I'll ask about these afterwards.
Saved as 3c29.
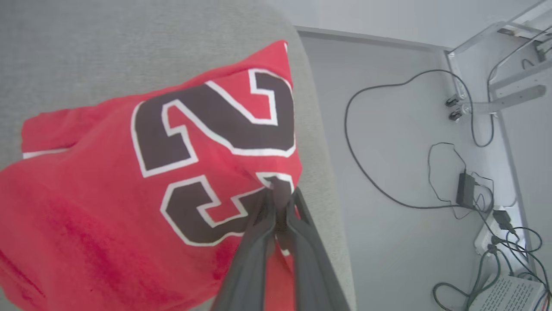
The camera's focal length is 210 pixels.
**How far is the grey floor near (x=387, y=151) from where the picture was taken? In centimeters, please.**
approximately 75.3 cm

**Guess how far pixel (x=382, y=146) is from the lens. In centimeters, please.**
approximately 75.1 cm

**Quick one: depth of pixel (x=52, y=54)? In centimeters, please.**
approximately 20.1 cm

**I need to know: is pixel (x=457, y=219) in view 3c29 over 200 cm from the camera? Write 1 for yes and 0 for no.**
0

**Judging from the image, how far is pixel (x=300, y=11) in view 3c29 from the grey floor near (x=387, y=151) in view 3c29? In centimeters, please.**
approximately 53.6 cm

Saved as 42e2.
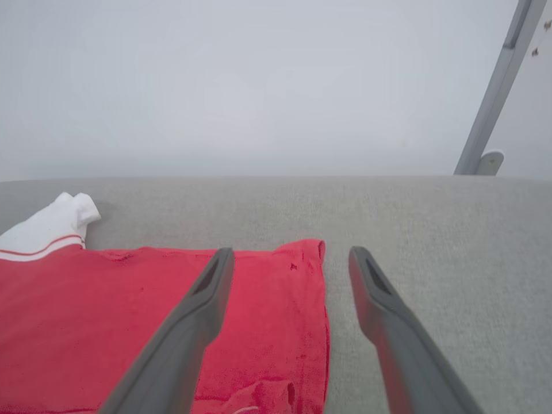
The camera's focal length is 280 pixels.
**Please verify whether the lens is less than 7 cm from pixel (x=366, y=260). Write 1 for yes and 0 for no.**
0

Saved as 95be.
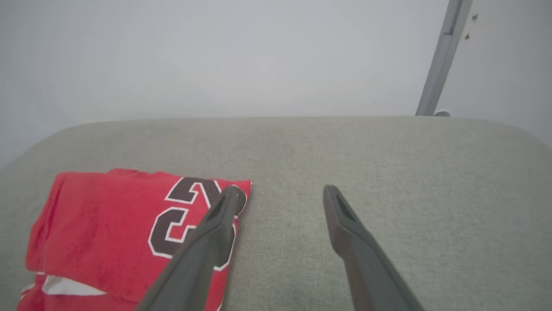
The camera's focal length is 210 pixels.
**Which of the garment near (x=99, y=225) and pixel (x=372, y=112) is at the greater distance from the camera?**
pixel (x=372, y=112)

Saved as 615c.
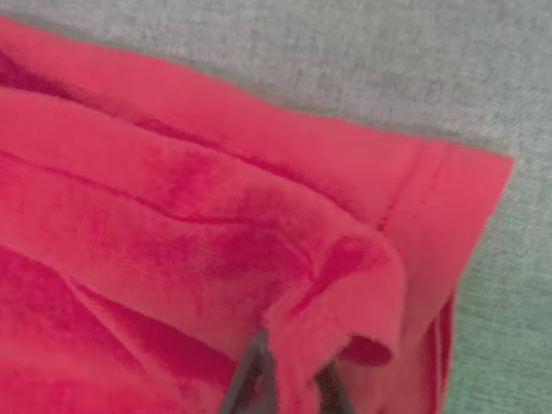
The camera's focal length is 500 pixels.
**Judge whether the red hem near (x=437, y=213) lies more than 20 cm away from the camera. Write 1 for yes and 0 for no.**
0

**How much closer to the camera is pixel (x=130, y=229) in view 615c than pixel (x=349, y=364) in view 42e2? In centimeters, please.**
9.8 cm

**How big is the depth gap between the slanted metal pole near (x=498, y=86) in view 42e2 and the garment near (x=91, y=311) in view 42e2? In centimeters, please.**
approximately 17.2 cm

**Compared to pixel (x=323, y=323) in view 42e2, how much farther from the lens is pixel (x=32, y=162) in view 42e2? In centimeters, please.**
approximately 39.7 cm

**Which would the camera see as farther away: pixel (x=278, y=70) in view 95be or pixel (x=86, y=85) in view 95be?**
pixel (x=86, y=85) in view 95be

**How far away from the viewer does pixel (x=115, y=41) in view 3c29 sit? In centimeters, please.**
approximately 22.6 cm

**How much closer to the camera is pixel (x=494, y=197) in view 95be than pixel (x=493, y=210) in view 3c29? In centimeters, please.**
65.2 cm

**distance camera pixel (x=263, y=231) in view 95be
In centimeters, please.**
approximately 22.4 cm

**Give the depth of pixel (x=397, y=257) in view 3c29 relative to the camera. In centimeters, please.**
approximately 69.5 cm

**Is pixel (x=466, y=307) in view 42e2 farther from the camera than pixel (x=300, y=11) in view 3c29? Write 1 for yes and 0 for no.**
0

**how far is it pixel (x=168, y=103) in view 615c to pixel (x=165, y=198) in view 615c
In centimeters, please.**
approximately 2.3 cm

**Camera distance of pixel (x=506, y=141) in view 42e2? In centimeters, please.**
approximately 50.4 cm

